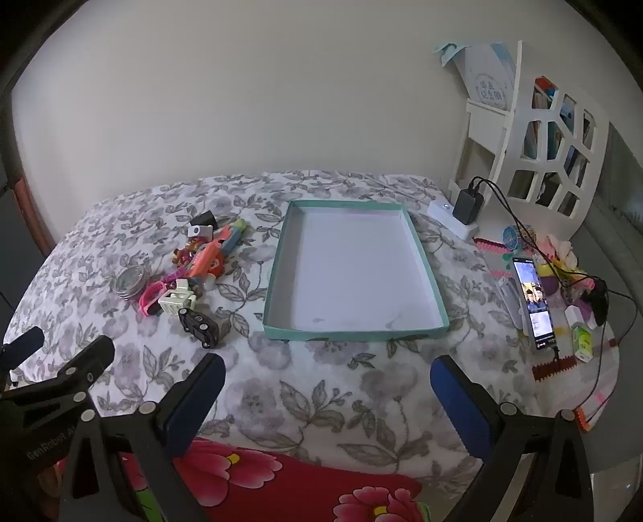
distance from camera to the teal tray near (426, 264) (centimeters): 36.3
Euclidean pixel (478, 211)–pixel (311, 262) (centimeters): 35.4
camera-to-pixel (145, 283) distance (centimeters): 34.2
